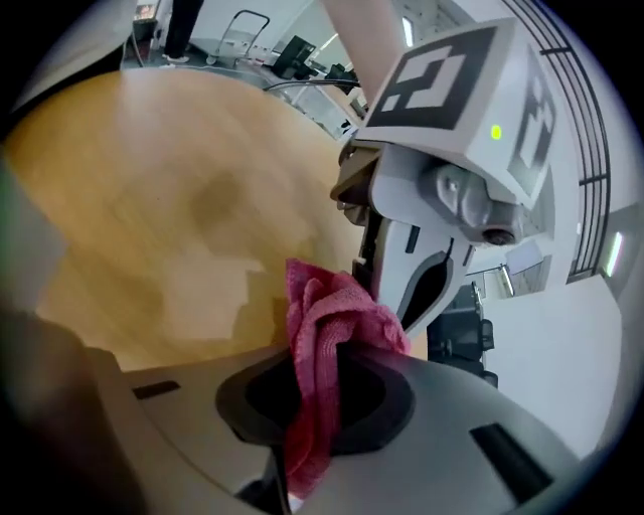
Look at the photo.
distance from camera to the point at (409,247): 7.3cm.
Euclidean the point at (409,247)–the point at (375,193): 3.4cm.
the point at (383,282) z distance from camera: 7.9cm.
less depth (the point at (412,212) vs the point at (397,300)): The point at (412,212).
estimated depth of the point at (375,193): 6.0cm.
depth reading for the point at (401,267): 7.7cm.
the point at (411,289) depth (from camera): 8.5cm.
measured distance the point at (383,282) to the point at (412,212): 3.8cm.
